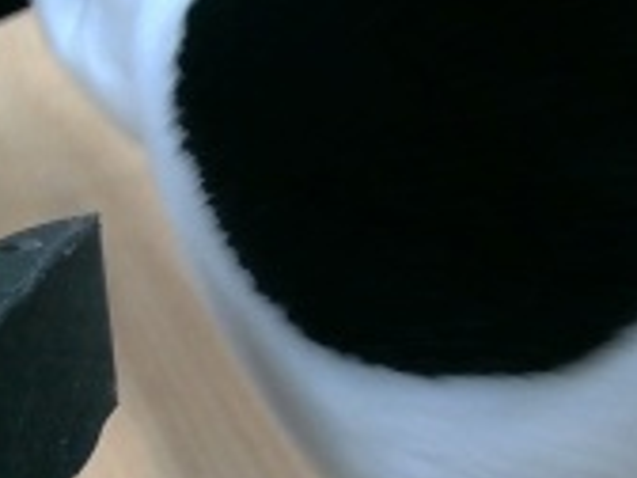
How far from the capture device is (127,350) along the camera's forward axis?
0.29 metres

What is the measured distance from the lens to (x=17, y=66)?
1.542 feet

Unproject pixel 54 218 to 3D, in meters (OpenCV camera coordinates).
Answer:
(-0.111, -0.009, 0.361)

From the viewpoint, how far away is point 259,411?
0.26 metres

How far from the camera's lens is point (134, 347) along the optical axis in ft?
0.96

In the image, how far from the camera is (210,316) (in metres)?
0.29

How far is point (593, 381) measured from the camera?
0.420 feet

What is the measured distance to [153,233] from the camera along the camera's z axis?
1.102 ft

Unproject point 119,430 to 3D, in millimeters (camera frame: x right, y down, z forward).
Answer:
(-62, 60, 269)

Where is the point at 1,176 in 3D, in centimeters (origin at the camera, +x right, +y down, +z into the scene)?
(-14.5, -2.9, 39.4)

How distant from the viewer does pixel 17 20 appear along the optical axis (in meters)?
0.51

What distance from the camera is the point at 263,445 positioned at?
0.25 m
